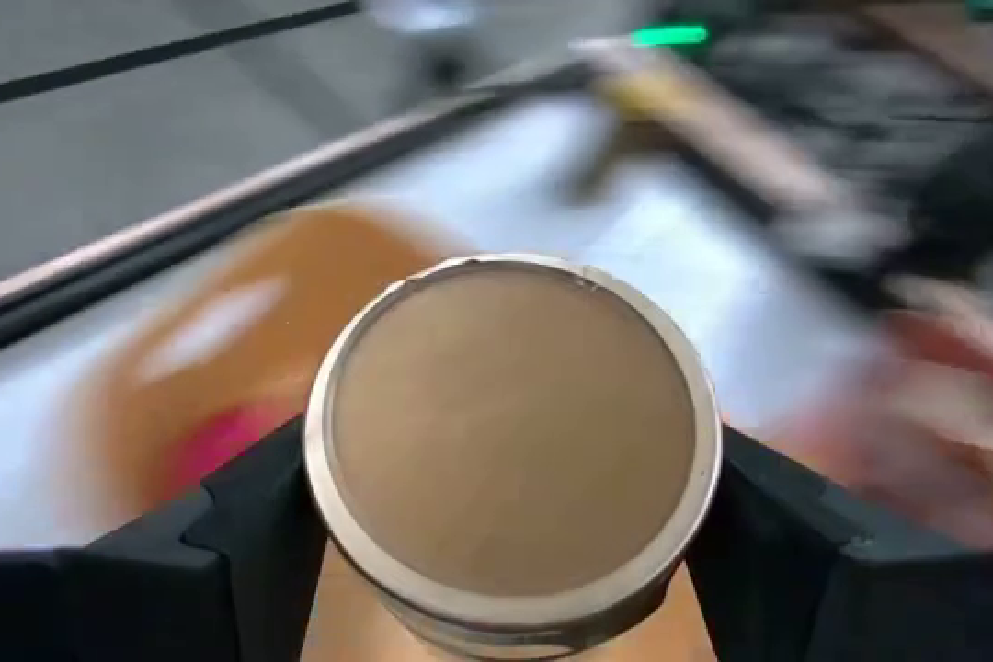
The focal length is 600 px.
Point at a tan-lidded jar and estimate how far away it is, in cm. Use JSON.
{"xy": [515, 429], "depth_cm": 8.2}
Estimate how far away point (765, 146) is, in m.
0.677
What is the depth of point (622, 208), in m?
0.543
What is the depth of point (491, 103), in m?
0.574
